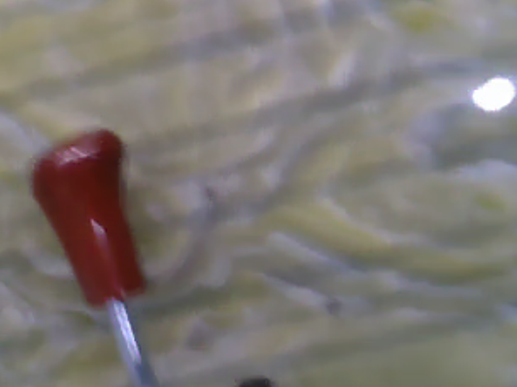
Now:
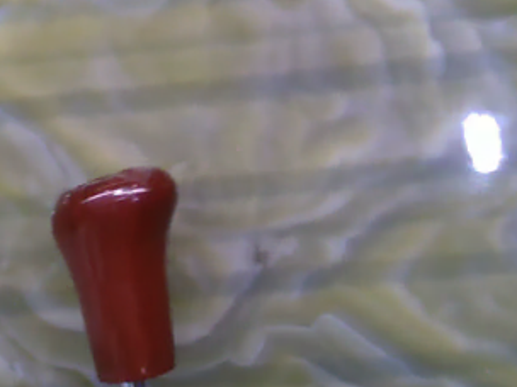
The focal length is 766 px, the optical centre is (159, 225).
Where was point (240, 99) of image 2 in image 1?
[172, 65]
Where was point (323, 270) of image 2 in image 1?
[265, 197]
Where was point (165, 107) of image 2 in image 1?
[113, 82]
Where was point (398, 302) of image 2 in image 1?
[329, 213]
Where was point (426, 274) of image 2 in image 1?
[348, 185]
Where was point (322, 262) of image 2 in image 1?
[262, 190]
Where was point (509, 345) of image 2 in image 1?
[427, 234]
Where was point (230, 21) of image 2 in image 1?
[154, 3]
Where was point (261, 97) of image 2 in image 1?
[189, 61]
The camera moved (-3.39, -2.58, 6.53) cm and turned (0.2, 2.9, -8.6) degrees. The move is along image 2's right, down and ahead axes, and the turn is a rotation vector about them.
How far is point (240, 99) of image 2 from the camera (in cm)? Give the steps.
Match in image 1: (172, 65)
Lens distortion: small
Without the rotation = (172, 65) rotated by (-0.2, -2.9, 8.6) degrees = (157, 69)
Shift in x = 157 - 240 = -83 px
Pixels from centre = 157 - 159 = -2 px
Depth = (focal length * move right - pixels from centre * move ahead) / shift = (766 * (-3.39) - (-2) * 6.53) / (-83) = (-2596.74 - (-13.06)) / (-83) = -2583.68 / (-83) = 31.1 cm
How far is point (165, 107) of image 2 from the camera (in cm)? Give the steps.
Match in image 1: (113, 82)
Lens distortion: small
Without the rotation = (113, 82) rotated by (-0.2, -2.9, 8.6) degrees = (96, 76)
Shift in x = 96 - 165 = -69 px
Pixels from centre = 96 - 159 = -63 px
Depth = (focal length * move right - pixels from centre * move ahead) / shift = (766 * (-3.39) - (-63) * 6.53) / (-69) = (-2596.74 - (-411.39)) / (-69) = -2185.35 / (-69) = 31.7 cm
